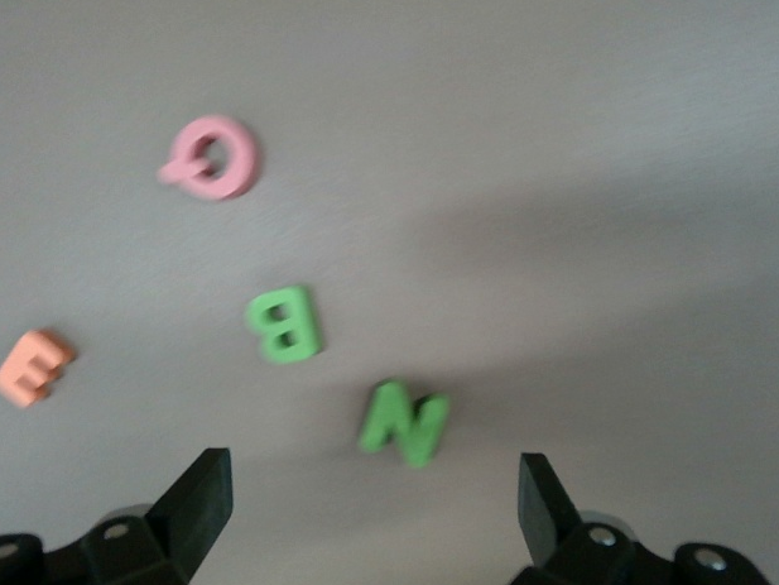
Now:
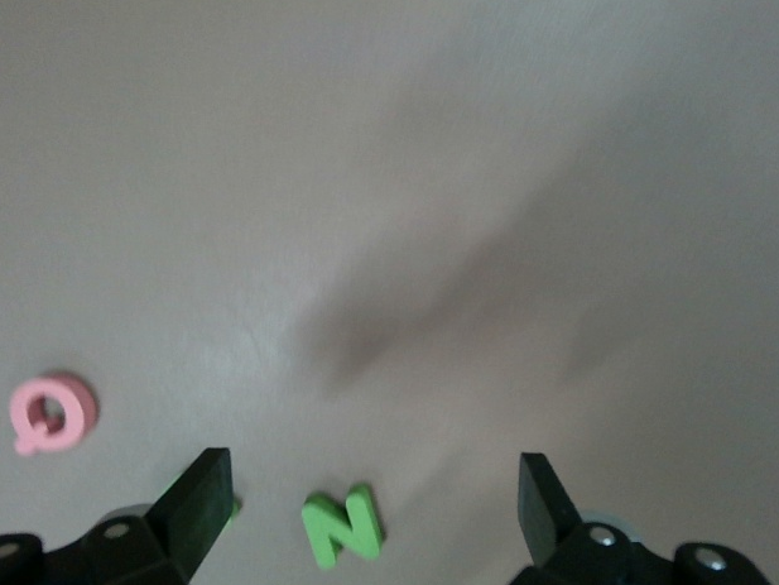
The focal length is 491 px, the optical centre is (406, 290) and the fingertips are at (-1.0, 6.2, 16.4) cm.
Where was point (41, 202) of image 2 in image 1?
out of view
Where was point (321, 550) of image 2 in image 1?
[373, 430]
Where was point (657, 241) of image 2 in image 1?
out of view
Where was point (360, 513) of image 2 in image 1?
[433, 420]
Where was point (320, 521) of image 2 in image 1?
[393, 406]
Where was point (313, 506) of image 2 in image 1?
[393, 387]
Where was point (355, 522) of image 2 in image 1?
[422, 425]
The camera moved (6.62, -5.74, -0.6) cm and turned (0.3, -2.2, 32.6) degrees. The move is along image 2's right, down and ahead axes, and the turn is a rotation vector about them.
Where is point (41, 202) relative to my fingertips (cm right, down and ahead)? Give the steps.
Same point in image 1: out of view, so can't triangulate
Estimated depth ≈ 20.3 cm
Right of the camera ≈ -15.3 cm
Down from the camera ≈ -3.7 cm
From the fingertips = (right, down, depth) − fingertips = (-15.3, -3.7, 20.3) − (-1.0, 6.2, 16.4) = (-14.3, -9.9, 3.9) cm
Would closing now pinch that exact spot? no
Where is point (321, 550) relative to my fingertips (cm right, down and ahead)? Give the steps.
Same point in image 1: (373, 430)
Lens distortion: small
With the camera's turn undone = (373, 430) rotated by (-0.3, 2.2, -32.6) degrees = (472, 423)
Disparity in x = 472 − 321 = 151 px
Pixels from centre = 472 − 406 = 66 px
Depth = (focal length × move right − pixels from centre × move ahead) ÷ disparity = (491 × 6.62 − 66 × (-0.6)) ÷ 151 = (3250.42 − (-39.6)) ÷ 151 = 3290.02 ÷ 151 = 21.8 cm
Right of the camera = (x − centre x) × depth ÷ focal length = (321 − 406) × 21.8 ÷ 491 = -3.8 cm
Down from the camera = (y − centre y) × depth ÷ focal length = (550 − 290) × 21.8 ÷ 491 = 11.5 cm
From the fingertips = (right, down, depth) − fingertips = (-3.8, 11.5, 21.8) − (-1.0, 6.2, 16.4) = (-2.8, 5.3, 5.4) cm
Would closing now pinch that exact spot? no
